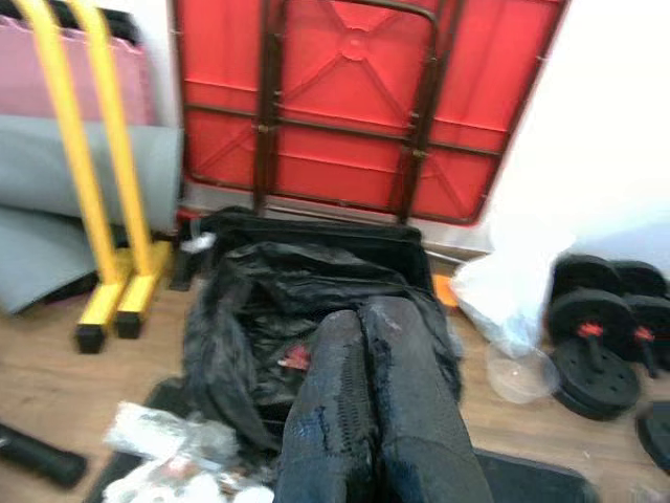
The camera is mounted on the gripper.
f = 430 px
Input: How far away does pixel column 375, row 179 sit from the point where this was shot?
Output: 45.0 inches.
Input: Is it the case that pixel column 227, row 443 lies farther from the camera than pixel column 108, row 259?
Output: No.
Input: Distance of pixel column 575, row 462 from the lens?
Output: 35.4 inches.
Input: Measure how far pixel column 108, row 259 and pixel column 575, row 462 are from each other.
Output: 44.7 inches.
